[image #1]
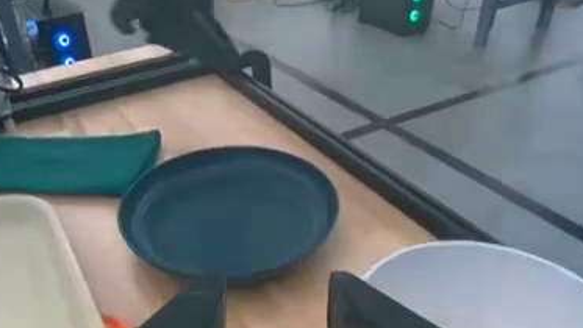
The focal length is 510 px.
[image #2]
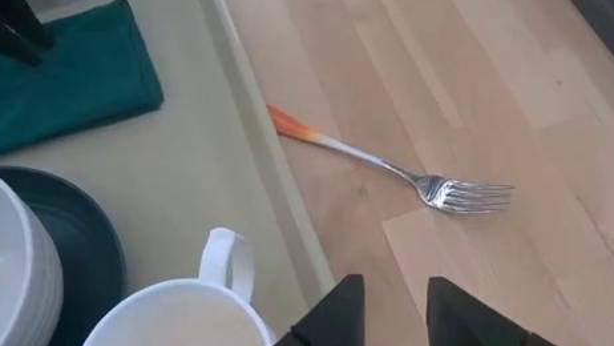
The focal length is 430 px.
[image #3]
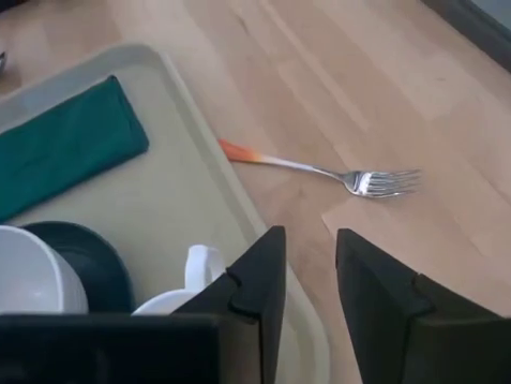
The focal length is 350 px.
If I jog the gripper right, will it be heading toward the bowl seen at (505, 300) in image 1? Yes.
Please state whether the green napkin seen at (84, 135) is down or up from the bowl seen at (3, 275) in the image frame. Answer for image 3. Up.
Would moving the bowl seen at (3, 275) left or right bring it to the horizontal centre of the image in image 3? Right.
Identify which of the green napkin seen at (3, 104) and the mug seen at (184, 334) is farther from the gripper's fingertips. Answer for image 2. The green napkin.
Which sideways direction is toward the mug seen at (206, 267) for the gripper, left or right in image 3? Left.
